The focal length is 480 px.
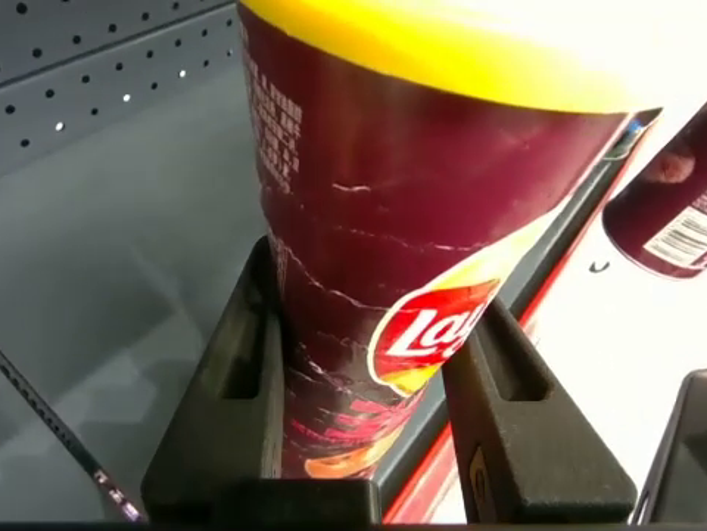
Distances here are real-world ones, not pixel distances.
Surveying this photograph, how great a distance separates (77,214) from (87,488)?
16.2 centimetres

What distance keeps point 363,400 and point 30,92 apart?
30.3 centimetres

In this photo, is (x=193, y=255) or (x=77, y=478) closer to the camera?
(x=77, y=478)

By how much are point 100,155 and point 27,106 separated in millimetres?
49

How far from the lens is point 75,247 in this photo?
0.263m

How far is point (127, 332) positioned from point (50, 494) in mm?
77

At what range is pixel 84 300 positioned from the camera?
9.47 inches

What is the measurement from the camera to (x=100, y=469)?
19.1 cm

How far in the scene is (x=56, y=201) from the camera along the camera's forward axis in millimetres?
282

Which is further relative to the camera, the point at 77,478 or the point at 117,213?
the point at 117,213

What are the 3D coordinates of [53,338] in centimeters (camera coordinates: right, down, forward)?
(-14.5, 3.5, 22.4)

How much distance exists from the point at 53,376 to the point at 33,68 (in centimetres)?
18.8

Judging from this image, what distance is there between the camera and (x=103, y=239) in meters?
0.268

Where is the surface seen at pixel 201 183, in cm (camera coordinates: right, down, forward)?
(-9.9, -5.3, 30.9)

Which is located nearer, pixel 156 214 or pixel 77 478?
pixel 77 478

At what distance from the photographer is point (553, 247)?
34.6cm

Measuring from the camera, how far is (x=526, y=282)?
1.059ft

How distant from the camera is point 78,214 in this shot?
278mm

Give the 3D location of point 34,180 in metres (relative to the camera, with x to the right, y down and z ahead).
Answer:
(-0.199, -0.053, 0.289)

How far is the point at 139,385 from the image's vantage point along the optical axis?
21.5cm

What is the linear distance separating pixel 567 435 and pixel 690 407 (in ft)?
1.620
